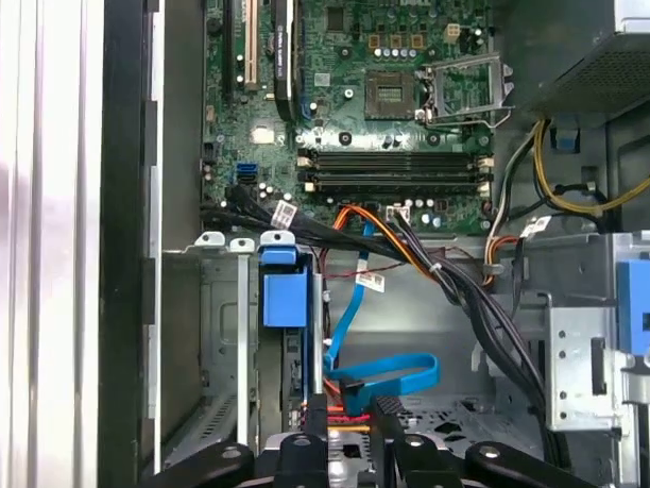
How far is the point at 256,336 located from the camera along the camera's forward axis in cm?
21.6

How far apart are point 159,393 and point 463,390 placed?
0.267 m

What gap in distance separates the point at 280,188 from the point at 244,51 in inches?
4.70

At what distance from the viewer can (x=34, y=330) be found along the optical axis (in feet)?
1.187

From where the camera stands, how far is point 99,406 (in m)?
0.190

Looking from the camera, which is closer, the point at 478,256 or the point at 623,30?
the point at 623,30

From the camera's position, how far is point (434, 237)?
35.9 cm

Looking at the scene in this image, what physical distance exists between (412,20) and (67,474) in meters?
0.492

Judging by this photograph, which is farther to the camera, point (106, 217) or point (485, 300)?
point (485, 300)

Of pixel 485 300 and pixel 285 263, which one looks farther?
pixel 485 300

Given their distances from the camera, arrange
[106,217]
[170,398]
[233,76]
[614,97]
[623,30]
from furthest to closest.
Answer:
1. [233,76]
2. [614,97]
3. [170,398]
4. [623,30]
5. [106,217]

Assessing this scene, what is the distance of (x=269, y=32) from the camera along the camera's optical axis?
360 millimetres

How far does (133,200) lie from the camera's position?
0.196 meters

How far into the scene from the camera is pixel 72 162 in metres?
0.373

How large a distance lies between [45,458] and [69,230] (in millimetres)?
198

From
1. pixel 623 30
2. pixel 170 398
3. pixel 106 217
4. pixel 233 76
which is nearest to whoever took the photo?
pixel 106 217

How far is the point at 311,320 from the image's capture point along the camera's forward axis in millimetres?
220

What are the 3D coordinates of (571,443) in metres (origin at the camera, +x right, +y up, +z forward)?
(0.142, -0.115, 0.237)

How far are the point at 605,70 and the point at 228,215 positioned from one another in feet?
0.861

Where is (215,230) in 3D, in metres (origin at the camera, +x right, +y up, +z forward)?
(-0.091, 0.011, 0.348)

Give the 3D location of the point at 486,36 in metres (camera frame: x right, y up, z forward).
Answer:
(0.140, 0.179, 0.364)

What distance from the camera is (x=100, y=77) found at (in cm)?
19.9

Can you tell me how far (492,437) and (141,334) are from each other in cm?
24.0
